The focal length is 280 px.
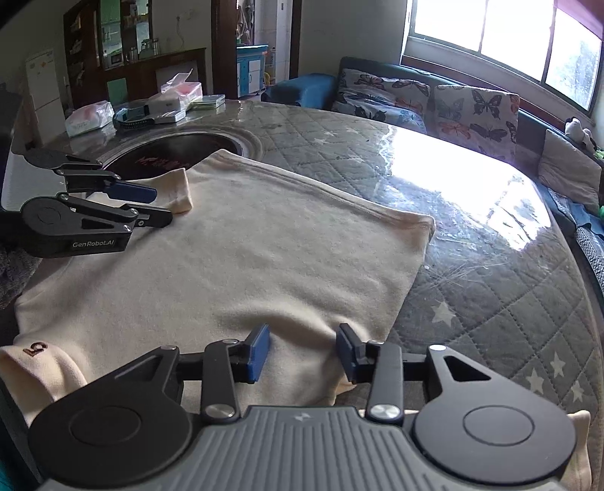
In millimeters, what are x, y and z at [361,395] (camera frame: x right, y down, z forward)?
(33, 75, 144)

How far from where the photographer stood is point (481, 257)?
240 mm

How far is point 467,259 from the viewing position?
23.7 centimetres

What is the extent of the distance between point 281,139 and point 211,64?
241.0 cm

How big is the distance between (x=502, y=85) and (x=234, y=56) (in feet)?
8.163

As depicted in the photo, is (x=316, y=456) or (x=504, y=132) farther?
(x=504, y=132)

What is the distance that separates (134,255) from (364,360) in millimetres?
204

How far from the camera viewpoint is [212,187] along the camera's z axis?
28.7 centimetres

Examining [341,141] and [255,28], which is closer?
[341,141]

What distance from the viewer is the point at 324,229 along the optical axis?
0.802ft

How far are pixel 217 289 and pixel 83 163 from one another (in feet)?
0.576

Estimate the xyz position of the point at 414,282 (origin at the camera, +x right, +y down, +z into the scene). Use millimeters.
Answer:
(90, 16, 213)

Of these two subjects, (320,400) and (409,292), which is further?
(409,292)

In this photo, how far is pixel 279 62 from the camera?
3.555 metres

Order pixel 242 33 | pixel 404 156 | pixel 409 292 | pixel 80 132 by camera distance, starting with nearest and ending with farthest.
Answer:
pixel 409 292 → pixel 404 156 → pixel 80 132 → pixel 242 33

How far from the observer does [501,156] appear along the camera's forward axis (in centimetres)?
136.7

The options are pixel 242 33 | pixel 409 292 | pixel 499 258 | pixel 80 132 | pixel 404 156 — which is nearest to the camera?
pixel 409 292

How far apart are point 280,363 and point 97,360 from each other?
125mm

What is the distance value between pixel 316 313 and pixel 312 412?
0.127m

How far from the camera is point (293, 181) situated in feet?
0.979

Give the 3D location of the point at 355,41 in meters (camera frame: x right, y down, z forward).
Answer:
(0.380, -1.588, 1.521)

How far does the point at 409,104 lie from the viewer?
148.9cm

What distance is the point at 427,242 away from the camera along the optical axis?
0.237 m
